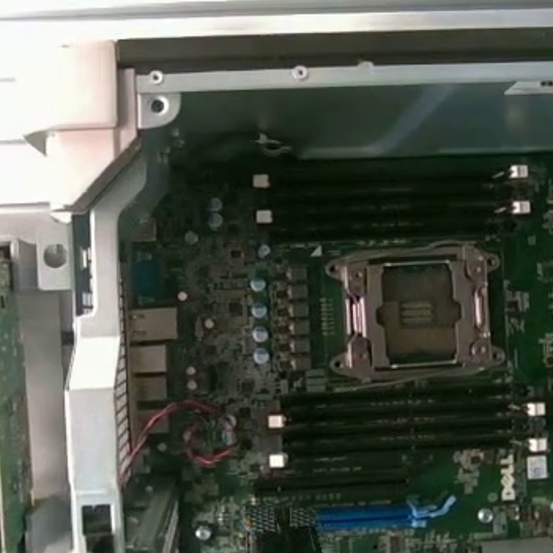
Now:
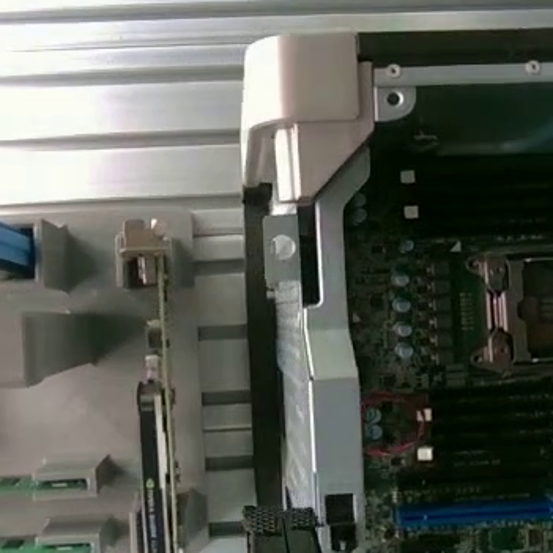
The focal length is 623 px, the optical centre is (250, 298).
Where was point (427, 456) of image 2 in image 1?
[279, 462]
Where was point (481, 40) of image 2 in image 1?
[245, 45]
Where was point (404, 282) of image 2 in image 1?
[260, 287]
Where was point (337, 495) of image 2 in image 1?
[94, 505]
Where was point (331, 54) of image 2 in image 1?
[89, 61]
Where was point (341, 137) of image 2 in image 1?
[104, 145]
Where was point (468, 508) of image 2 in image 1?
[326, 515]
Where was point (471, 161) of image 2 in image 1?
[332, 165]
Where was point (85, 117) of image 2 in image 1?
out of view
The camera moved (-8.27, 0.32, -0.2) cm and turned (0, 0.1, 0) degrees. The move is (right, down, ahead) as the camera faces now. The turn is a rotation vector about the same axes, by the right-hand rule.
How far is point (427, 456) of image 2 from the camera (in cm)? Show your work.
Match in image 1: (279, 462)
Lens distortion: small
Without the rotation = (279, 462) rotated by (0, -0.1, 0) degrees = (278, 462)
Shift in x = 278 − 427 = -149 px
Pixels from centre = 278 − 250 = 28 px
Depth = (focal length × move right − pixels from centre × move ahead) / shift = (623 × (-8.27) − 28 × (-0.2)) / (-149) = (-5152.21 − (-5.6)) / (-149) = -5146.61 / (-149) = 34.5 cm
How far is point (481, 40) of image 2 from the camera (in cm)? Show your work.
Match in image 1: (245, 45)
Lens distortion: small
Without the rotation = (245, 45) rotated by (0, -0.1, 0) degrees = (244, 45)
Shift in x = 244 − 481 = -237 px
Pixels from centre = 244 − 250 = -6 px
Depth = (focal length × move right − pixels from centre × move ahead) / shift = (623 × (-8.27) − (-6) × (-0.2)) / (-237) = (-5152.21 − 1.2) / (-237) = -5153.41 / (-237) = 21.7 cm
